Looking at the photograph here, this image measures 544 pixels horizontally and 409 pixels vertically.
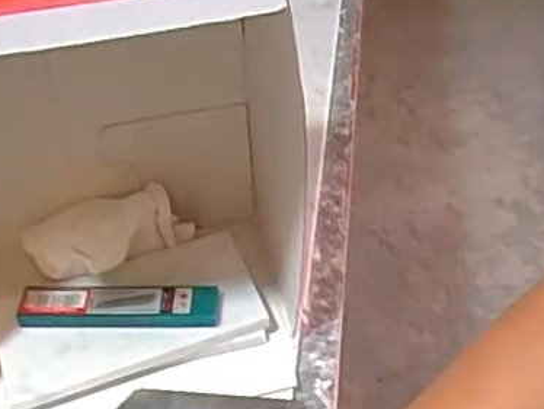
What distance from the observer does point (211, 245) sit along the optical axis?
545 mm

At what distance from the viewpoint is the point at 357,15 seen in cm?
83.2

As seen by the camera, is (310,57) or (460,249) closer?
(310,57)

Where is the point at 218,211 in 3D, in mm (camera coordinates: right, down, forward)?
(-37, 5, 595)

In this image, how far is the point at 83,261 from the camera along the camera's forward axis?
1.696 ft

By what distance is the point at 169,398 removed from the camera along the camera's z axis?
0.486m

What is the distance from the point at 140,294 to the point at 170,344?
0.121ft

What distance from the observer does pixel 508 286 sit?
1.608 meters

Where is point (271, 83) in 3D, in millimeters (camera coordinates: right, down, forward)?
(0, -73, 508)

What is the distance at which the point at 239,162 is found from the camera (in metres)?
0.565

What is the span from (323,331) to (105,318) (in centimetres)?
13.4

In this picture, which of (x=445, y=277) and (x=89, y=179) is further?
(x=445, y=277)

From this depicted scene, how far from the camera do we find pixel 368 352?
1.513 metres

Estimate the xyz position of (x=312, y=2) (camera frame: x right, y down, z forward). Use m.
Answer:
(0.039, -0.195, 0.808)

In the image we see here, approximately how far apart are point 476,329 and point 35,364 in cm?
118.9

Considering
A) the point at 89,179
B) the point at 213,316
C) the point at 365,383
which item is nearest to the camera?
the point at 213,316

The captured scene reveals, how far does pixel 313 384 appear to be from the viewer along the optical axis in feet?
1.658

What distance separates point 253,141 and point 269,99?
0.041 metres

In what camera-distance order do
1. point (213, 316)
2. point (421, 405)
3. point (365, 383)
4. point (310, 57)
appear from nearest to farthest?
point (421, 405) → point (213, 316) → point (310, 57) → point (365, 383)

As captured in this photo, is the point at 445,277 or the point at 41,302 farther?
the point at 445,277

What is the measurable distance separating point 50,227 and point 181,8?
218 millimetres

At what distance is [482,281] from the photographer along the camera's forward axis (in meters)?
1.632

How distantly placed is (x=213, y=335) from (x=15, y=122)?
171 mm
